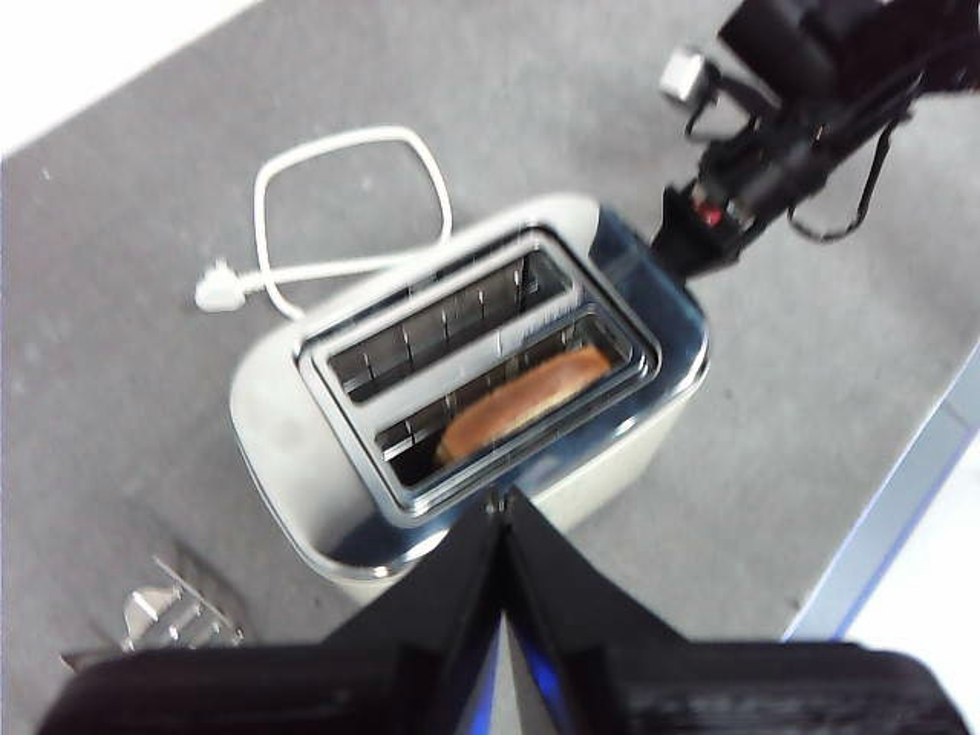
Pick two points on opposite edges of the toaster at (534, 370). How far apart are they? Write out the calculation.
Physical span ≈ 25.1 cm
Opposite edges: (266, 502), (689, 294)
Span in pixels = √((689 − 266)² + (502 − 294)²) = 471 px
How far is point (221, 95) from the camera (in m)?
0.702
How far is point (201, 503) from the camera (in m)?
0.516
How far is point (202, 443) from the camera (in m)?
0.537
